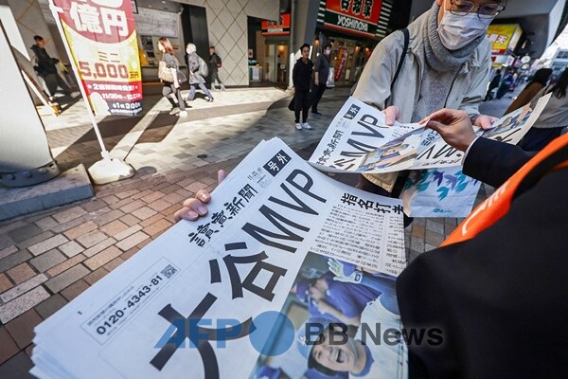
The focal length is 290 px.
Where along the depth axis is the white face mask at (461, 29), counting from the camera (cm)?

81.6 cm

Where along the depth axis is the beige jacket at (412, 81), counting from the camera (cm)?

89.2 cm

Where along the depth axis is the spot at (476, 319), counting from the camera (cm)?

32.6 cm

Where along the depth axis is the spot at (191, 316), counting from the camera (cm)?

41.6 cm

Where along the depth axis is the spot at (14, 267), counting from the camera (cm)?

117.5 cm

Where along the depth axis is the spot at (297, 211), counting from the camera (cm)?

58.1 cm

